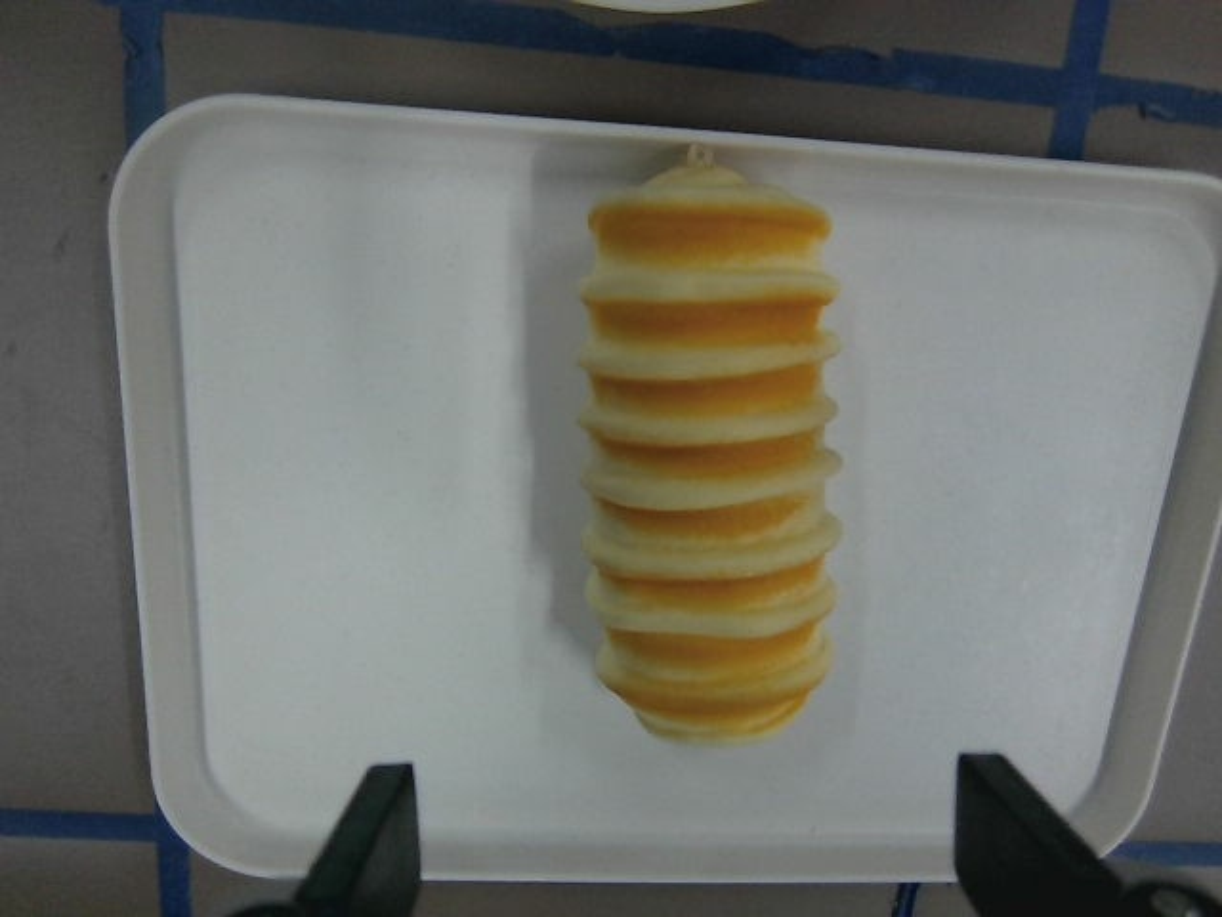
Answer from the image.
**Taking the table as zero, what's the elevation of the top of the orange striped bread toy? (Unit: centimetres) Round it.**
5

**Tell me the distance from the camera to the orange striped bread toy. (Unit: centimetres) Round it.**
22

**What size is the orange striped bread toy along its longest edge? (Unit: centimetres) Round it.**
15

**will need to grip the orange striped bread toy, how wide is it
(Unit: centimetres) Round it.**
6

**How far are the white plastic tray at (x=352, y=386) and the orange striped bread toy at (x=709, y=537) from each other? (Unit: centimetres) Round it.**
10

